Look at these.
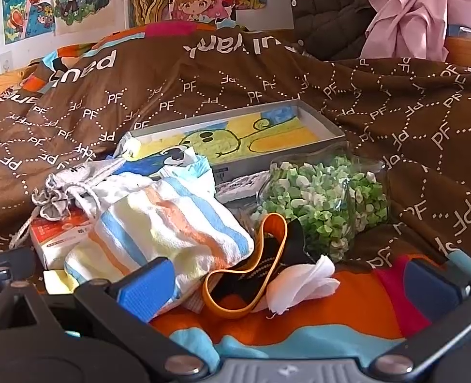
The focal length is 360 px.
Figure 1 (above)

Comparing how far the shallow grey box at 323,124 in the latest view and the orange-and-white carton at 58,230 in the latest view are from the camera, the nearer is the orange-and-white carton.
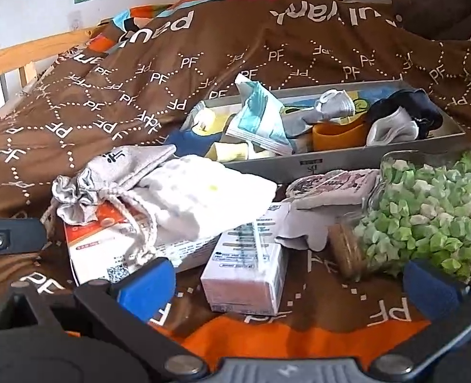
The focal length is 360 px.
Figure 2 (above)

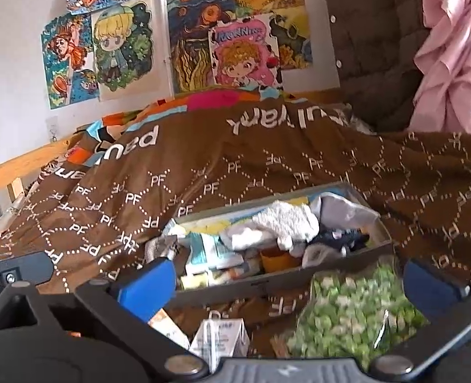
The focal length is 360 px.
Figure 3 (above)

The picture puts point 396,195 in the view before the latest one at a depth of 10.8 inches.
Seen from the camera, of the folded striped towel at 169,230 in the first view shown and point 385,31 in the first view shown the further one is point 385,31 in the first view shown.
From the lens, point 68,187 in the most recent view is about 34.3 inches away.
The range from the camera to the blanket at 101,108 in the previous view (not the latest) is 22.8 inches.
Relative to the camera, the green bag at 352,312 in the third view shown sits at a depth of 13.2 inches.
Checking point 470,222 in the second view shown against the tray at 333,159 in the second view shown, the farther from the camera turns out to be the tray at 333,159 in the second view shown.
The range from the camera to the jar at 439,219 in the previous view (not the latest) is 9.4 inches.
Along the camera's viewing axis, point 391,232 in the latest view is 20.0 inches out.
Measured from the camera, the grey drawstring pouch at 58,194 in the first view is 13.4 inches away.
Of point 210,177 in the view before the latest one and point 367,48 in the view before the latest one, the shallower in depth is point 210,177 in the view before the latest one.
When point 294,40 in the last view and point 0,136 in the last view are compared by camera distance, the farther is point 0,136 in the last view.
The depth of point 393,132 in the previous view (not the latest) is 13.3 inches.
